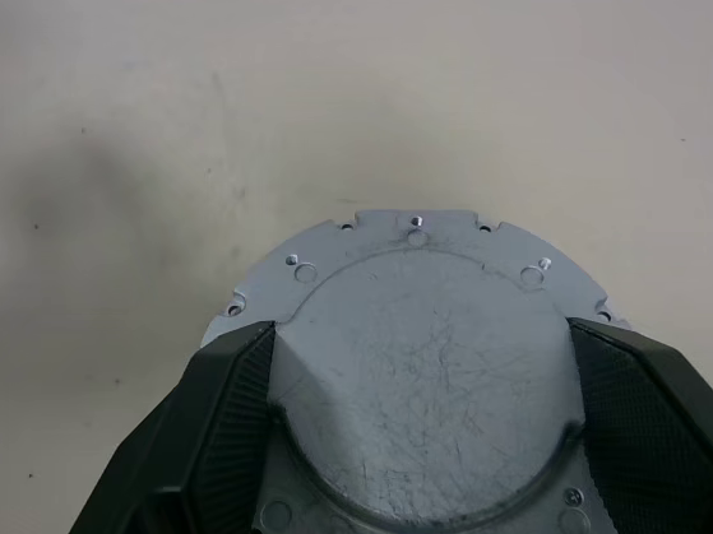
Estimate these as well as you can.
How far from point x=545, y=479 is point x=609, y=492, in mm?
10 millimeters.
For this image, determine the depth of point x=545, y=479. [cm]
8.3 centimeters.
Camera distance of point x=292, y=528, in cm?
8.0 centimeters.
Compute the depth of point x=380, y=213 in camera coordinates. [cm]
11.6 centimeters.
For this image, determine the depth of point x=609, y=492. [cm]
7.7 centimeters.
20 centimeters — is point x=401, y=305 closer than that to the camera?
Yes.
